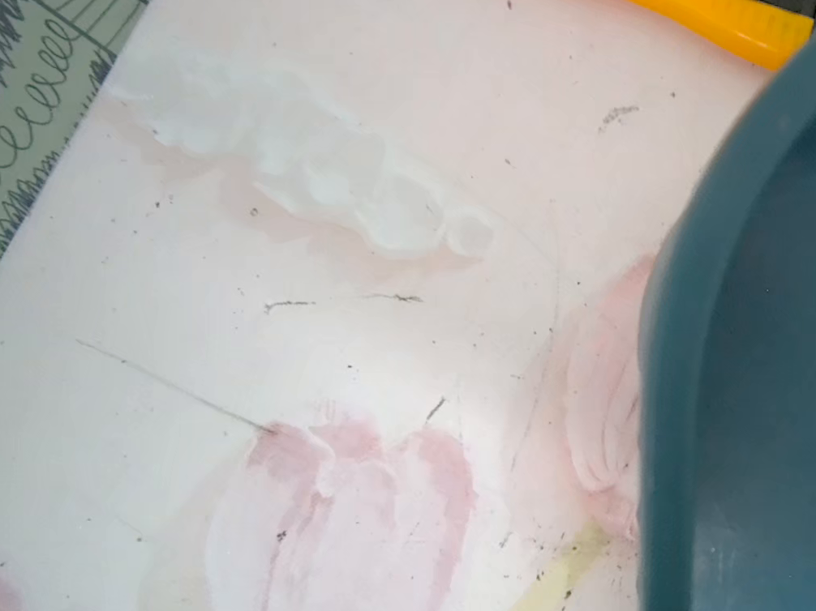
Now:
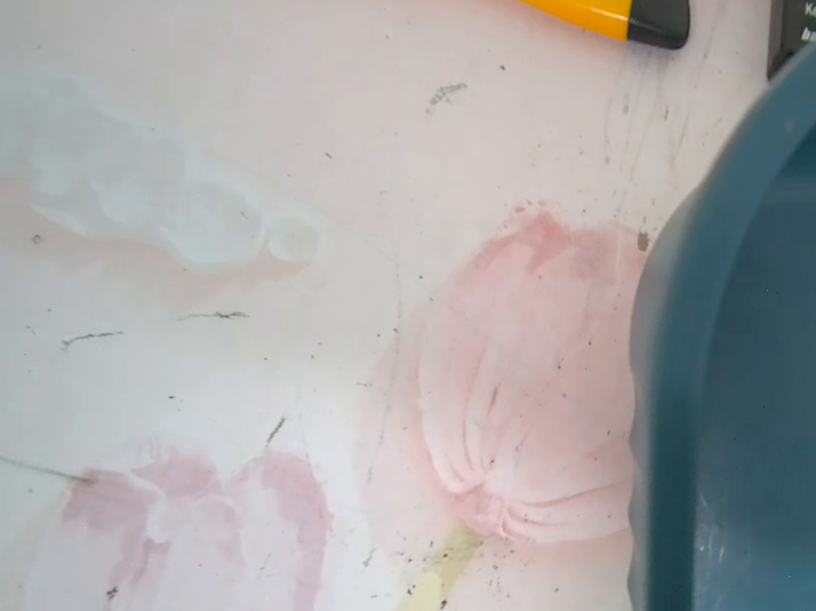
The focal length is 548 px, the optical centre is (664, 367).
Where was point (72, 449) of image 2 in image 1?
[263, 402]
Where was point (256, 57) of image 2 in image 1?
[454, 67]
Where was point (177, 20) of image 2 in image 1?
[390, 29]
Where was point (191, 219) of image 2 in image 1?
[383, 208]
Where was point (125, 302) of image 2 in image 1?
[320, 276]
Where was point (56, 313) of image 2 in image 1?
[263, 279]
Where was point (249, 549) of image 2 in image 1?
[401, 515]
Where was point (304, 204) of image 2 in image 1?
[482, 205]
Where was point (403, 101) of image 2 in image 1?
[579, 118]
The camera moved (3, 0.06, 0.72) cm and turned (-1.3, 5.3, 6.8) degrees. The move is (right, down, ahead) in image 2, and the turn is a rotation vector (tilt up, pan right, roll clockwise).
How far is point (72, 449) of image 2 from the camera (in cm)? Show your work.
In image 1: (263, 402)
Lens distortion: small
Corrected for the turn = (263, 402) rotated by (1.3, -5.3, -6.8) degrees = (187, 446)
Parallax in x = 187 - 72 = 115 px
Pixels from centre = 187 - 664 = -477 px
Depth = (focal length * move right - pixels from centre * move ahead) / parallax = (548 * 3 - (-477) * 0.72) / 115 = (1644 - (-343.44)) / 115 = 1987.44 / 115 = 17.3 cm
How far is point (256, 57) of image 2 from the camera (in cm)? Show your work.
In image 1: (454, 67)
Lens distortion: small, but non-square pixels can throw off triangulation
Depth by eye ≈ 18.6 cm
